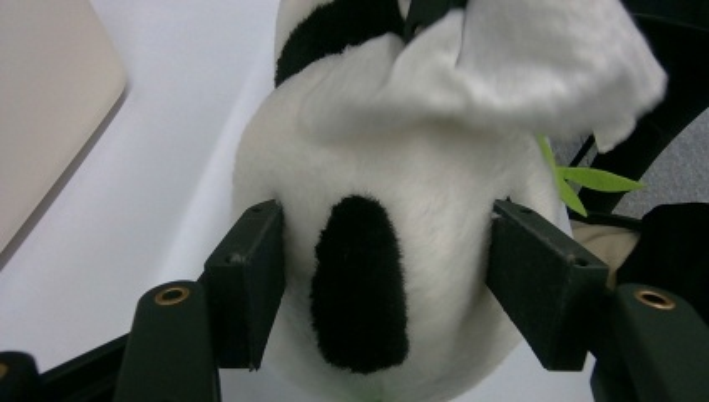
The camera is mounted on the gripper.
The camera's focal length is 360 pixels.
[request] closest to cam between the white wipe near (535, 67) and the surface at (193, 198)?
[reply] The white wipe near (535, 67).
[request] From the camera's viewpoint, is the surface at (44, 91) closer in than the surface at (295, 377)?
[reply] No.
[request] What's the z-distance of the surface at (296, 226) from the camera?
[reply] Approx. 88 mm.
[request] How much distance separates the camera from the surface at (353, 118)?
[reply] Approx. 77 mm.
[request] Tell me the distance from the viewpoint to the surface at (581, 66).
[reply] Approx. 63 mm.
